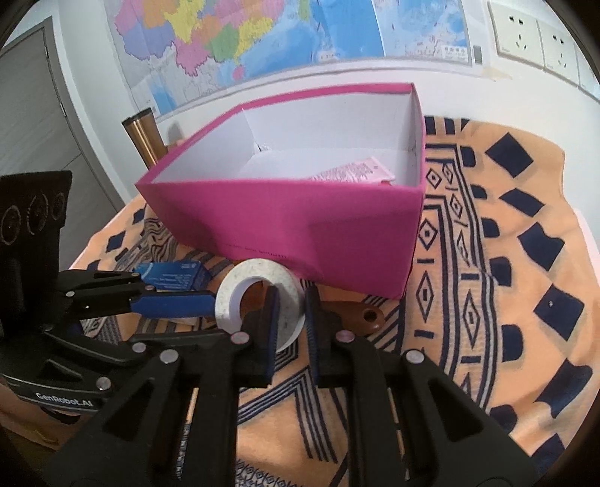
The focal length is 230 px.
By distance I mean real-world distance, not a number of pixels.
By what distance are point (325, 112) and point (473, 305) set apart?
12.17 inches

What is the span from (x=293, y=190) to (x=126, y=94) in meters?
0.876

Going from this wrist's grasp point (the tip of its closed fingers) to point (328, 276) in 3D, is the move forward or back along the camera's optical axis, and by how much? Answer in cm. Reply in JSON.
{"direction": "forward", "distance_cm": 5.1}

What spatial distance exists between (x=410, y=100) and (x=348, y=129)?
0.106 m

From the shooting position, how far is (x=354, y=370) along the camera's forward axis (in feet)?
0.199

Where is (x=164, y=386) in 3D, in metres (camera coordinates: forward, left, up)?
(0.050, 0.038, -0.045)

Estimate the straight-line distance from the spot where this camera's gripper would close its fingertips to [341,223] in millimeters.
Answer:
51

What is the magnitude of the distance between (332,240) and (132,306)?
137 millimetres

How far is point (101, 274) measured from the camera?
13.1 cm

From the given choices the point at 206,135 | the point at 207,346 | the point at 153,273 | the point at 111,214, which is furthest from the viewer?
the point at 111,214

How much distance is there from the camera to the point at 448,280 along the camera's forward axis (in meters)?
0.153

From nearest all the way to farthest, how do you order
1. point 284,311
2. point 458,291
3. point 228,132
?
point 284,311 → point 458,291 → point 228,132

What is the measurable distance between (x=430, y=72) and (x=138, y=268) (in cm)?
46.7

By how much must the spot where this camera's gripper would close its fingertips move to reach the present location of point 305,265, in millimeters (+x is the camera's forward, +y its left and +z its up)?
(54, -10, 12)

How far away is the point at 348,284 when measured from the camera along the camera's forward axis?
176 mm

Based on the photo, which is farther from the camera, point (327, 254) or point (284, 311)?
point (327, 254)

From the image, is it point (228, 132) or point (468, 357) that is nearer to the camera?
point (468, 357)

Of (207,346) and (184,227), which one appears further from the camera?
(184,227)

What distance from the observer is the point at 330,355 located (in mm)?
73

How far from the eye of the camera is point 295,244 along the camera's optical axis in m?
0.165

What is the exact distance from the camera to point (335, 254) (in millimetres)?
154

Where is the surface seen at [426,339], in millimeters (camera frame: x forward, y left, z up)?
(130, -96, -73)

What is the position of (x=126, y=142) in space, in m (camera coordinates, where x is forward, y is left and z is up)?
(0.794, 0.751, 0.426)

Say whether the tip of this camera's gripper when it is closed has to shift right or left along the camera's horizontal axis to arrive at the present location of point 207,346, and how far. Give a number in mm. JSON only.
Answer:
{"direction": "left", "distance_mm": 42}

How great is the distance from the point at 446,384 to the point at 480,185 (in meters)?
0.282

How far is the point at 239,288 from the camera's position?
0.139 metres

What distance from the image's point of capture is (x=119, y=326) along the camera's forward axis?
0.207 metres
